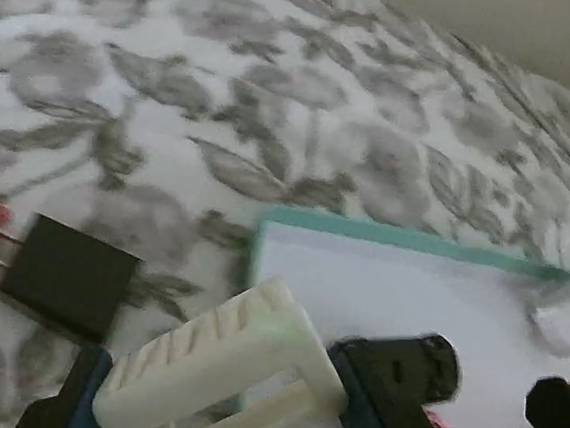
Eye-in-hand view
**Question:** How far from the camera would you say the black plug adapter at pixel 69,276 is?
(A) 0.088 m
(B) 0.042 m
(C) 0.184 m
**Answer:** C

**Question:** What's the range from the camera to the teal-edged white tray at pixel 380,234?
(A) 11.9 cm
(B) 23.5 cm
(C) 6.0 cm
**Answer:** B

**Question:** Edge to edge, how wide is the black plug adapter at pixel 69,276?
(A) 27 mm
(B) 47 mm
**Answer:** B

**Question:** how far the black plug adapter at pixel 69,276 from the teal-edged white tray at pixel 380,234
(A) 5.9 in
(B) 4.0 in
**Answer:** A

